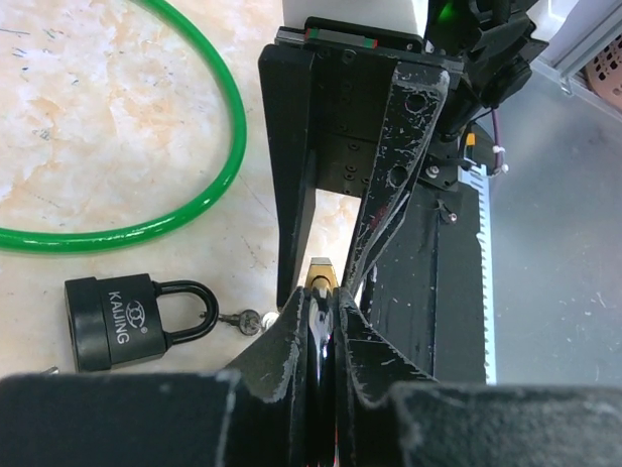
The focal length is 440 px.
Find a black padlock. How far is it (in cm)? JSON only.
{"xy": [118, 333], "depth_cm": 24.6}
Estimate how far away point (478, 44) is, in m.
0.292
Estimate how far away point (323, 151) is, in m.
0.222
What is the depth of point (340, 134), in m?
0.209
